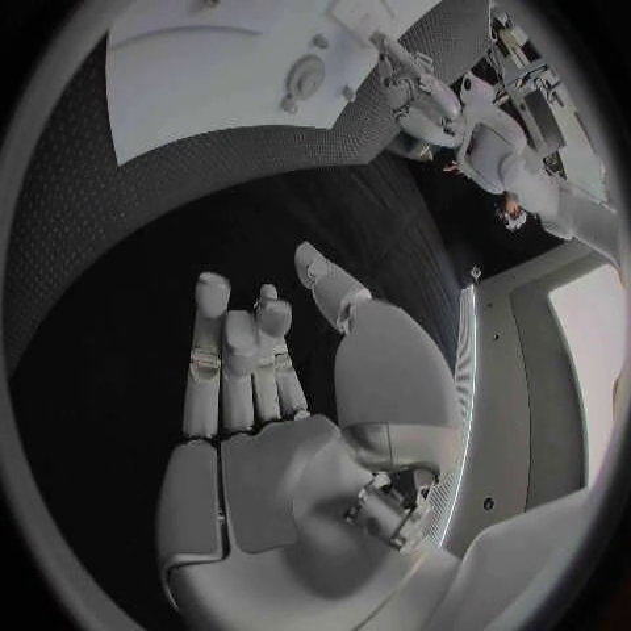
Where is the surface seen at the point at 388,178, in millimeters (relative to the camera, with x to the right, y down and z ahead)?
(887, -1243, 1667)

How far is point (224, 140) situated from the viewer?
7.37 inches

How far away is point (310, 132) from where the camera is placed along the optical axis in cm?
29.3

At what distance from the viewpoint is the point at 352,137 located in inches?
15.70

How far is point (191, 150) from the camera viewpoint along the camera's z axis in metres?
0.16

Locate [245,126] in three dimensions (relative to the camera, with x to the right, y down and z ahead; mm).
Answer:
(-94, -219, 191)

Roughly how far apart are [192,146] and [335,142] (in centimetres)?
36.8

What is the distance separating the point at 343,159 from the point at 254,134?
392 mm

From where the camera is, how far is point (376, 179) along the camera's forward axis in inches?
58.25

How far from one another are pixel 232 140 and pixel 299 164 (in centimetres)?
22.2

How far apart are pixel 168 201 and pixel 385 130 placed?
2.173ft

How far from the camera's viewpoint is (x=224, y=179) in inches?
10.07

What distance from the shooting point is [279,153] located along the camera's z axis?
0.30 m

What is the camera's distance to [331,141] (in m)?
0.37

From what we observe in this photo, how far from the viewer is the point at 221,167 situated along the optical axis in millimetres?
228

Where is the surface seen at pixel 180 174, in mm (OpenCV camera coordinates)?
(-180, -157, 178)
